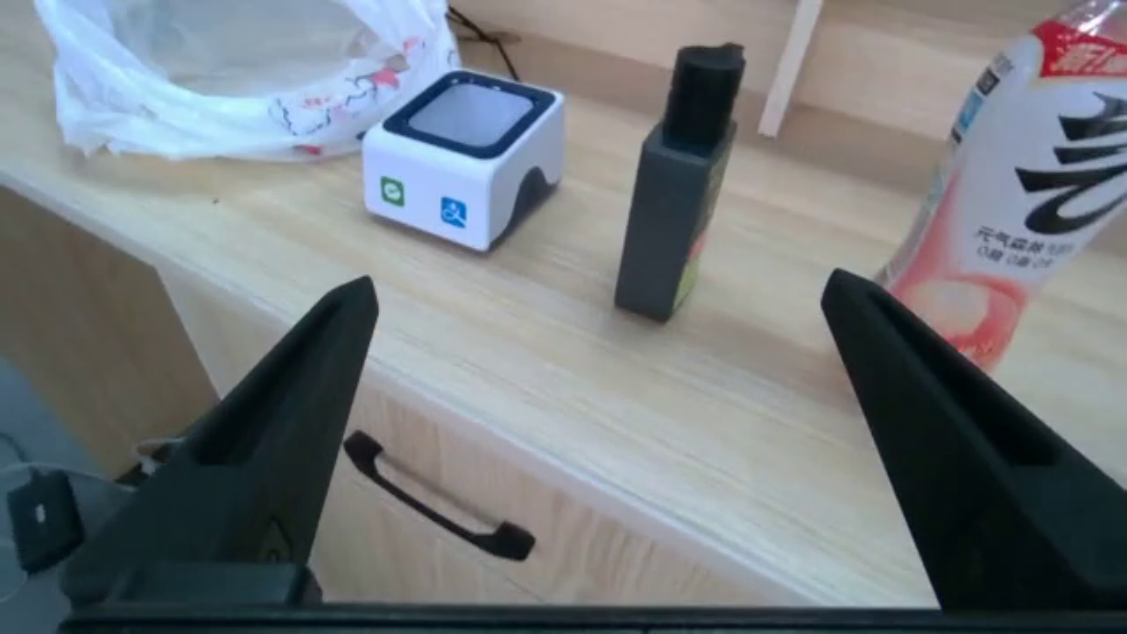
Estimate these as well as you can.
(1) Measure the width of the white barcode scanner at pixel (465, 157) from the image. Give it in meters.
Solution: About 0.133 meters.
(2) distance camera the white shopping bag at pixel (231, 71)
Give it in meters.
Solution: Close to 0.553 meters.
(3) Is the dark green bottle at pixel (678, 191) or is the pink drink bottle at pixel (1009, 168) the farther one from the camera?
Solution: The dark green bottle is further away.
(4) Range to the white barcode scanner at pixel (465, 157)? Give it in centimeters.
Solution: Estimated at 33.8 centimeters.
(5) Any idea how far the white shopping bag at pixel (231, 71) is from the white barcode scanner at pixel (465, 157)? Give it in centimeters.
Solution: About 36.8 centimeters apart.
